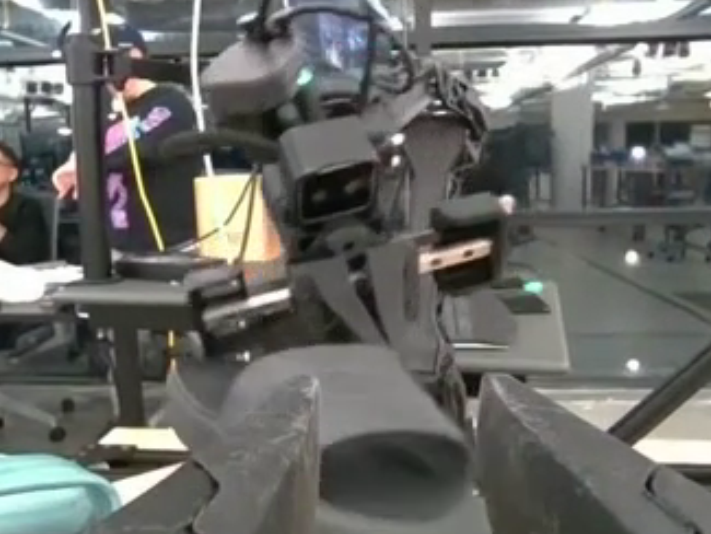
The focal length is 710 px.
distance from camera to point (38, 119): 344.8 cm
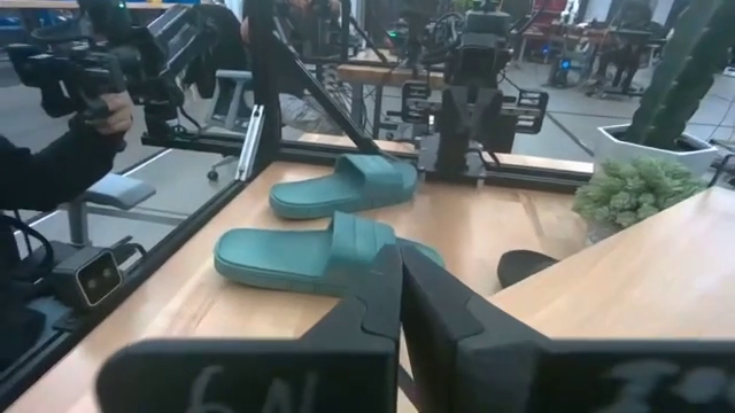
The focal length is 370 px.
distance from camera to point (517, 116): 48.7 cm
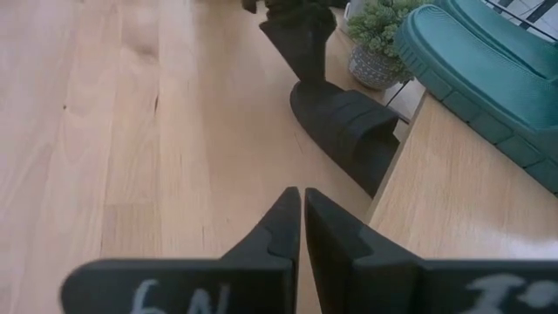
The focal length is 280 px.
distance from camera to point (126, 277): 3.4 cm
